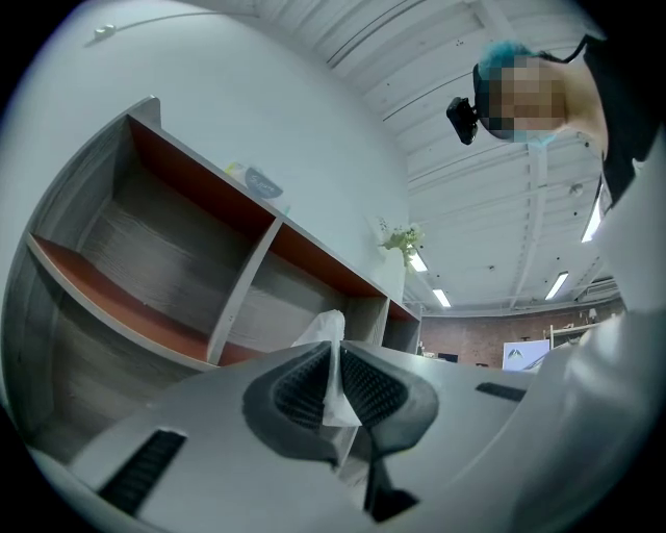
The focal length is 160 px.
The spot at pixel column 434, row 347 sits 13.1 feet from the camera.
In this image, the depth of the spot at pixel column 430, row 236 is roughly 6.9 feet.
The Euclidean distance from the spot at pixel column 434, row 347 to the spot at pixel column 367, row 286 measures 17.3 feet.
Relative to the camera, the spot at pixel column 434, row 203 is deeper than the spot at pixel column 362, row 218 by 3.5 feet.
The spot at pixel column 367, row 286 sits 1.1 feet from the camera.
